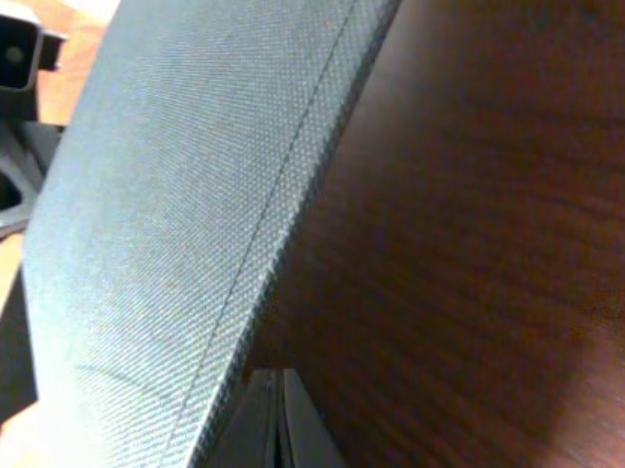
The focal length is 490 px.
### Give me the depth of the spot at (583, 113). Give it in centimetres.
I'd estimate 13.7 cm.

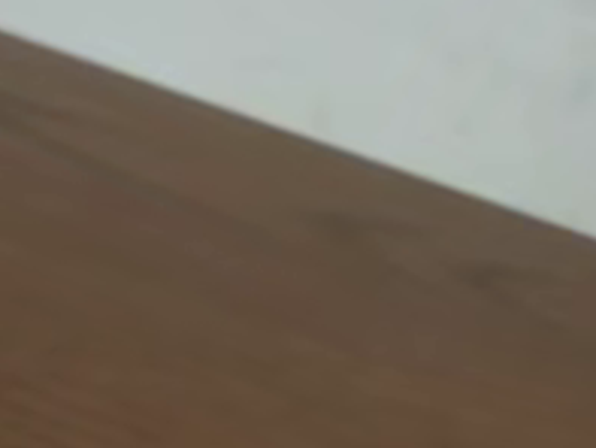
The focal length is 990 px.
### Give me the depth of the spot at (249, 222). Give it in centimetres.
I'd estimate 52.2 cm.

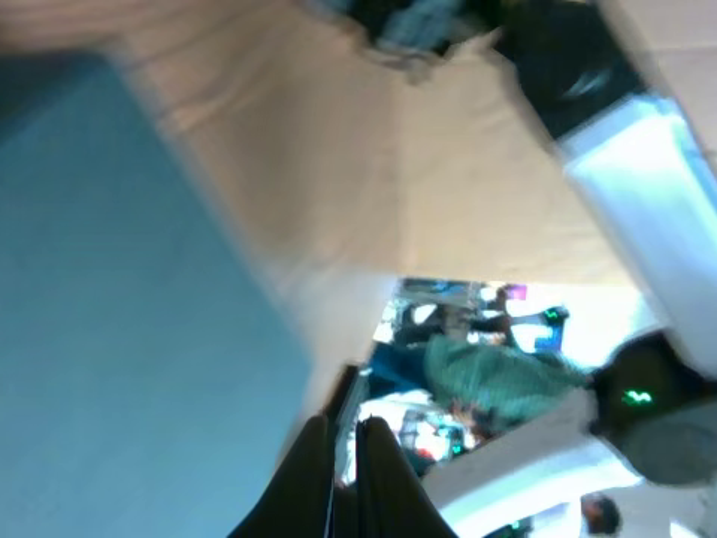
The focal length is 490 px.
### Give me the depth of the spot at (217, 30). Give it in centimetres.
I'd estimate 33.6 cm.

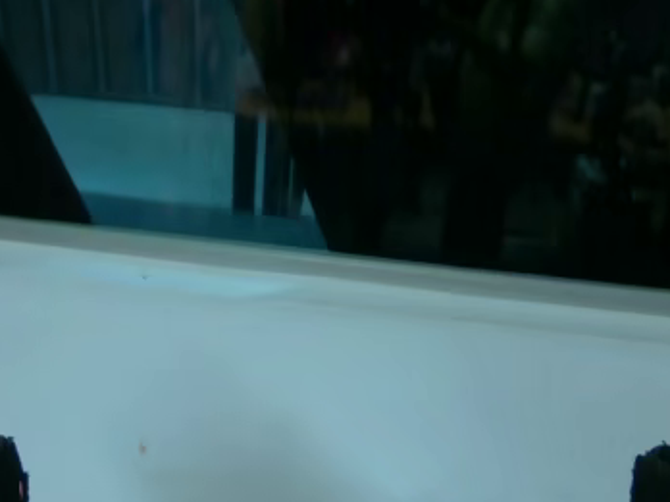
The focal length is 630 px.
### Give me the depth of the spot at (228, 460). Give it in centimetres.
I'd estimate 61.4 cm.

